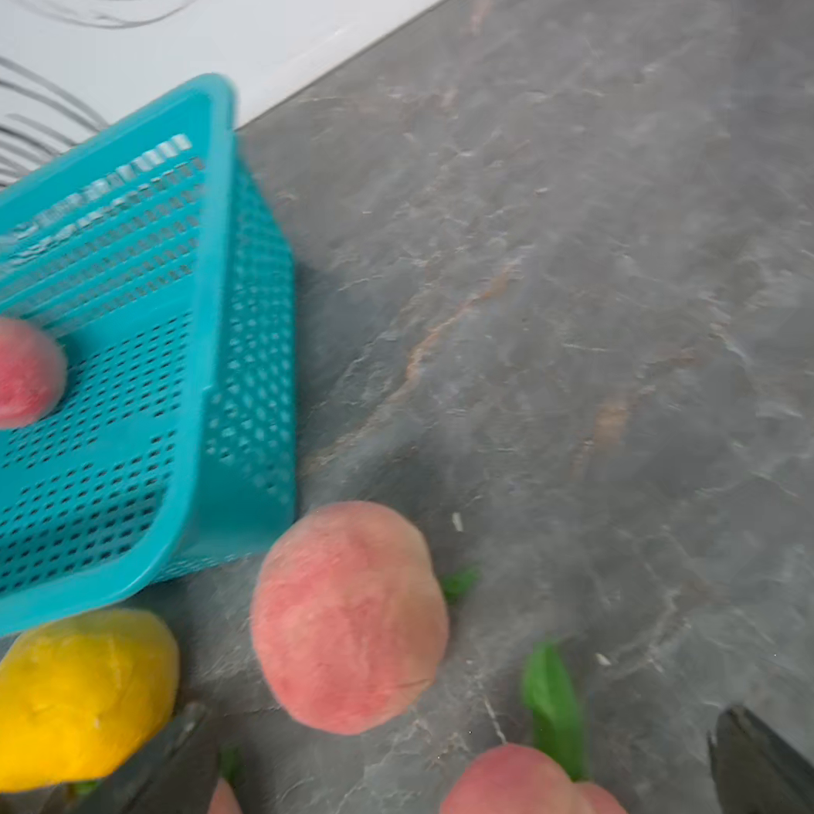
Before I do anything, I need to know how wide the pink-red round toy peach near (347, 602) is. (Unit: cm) 7.1 centimetres
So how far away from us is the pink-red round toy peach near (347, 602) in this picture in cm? 18.4 centimetres
